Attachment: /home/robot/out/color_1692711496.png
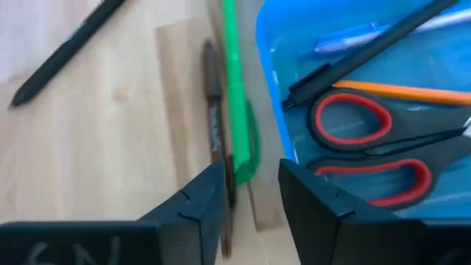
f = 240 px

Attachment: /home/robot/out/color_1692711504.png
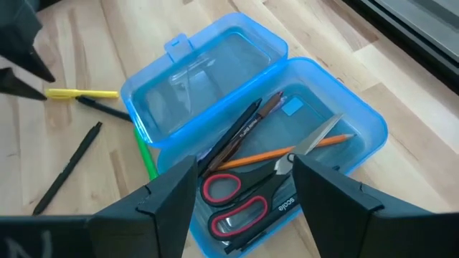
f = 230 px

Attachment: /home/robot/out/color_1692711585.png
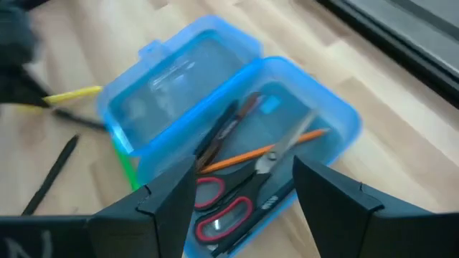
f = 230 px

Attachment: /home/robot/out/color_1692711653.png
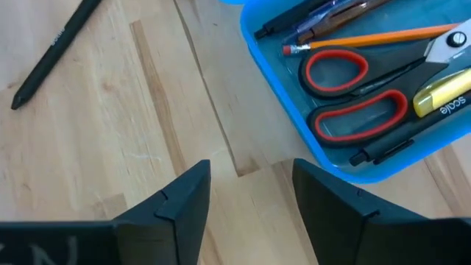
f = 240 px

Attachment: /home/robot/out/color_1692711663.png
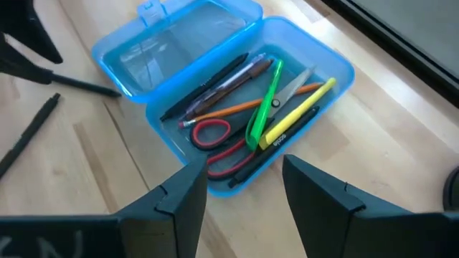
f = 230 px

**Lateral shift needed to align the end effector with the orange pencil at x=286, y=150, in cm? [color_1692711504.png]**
right by 5.4

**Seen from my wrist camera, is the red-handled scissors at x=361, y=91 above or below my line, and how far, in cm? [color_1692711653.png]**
up by 2.4

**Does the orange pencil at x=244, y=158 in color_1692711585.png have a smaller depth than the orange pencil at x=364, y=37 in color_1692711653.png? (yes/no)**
No

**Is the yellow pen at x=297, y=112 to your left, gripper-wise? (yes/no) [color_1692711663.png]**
No

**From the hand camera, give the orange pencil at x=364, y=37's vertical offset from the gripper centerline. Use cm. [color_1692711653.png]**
up by 6.0

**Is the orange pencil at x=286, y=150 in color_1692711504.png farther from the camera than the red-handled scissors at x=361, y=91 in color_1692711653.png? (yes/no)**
Yes

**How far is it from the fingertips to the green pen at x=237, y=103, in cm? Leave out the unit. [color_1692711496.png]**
5.8

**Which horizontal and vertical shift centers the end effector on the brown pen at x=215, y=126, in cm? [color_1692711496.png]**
left by 2.3, up by 0.5

